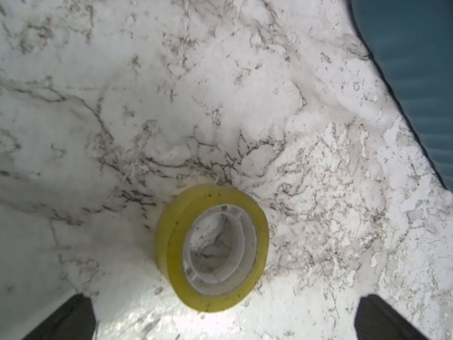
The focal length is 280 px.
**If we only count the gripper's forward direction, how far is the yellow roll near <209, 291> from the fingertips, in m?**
approx. 0.015 meters

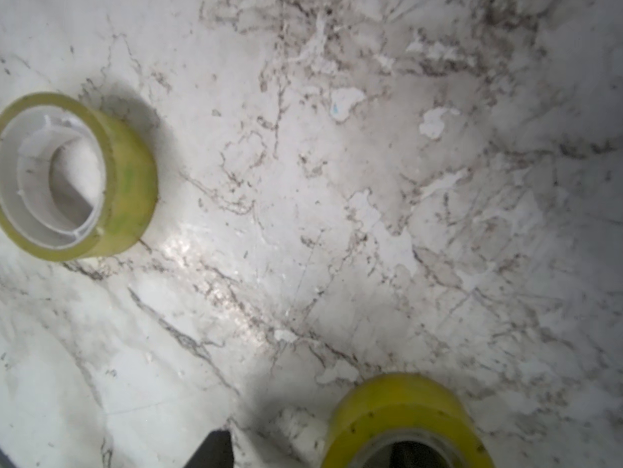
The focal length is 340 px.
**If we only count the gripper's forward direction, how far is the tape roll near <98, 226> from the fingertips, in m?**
approx. 0.023 meters

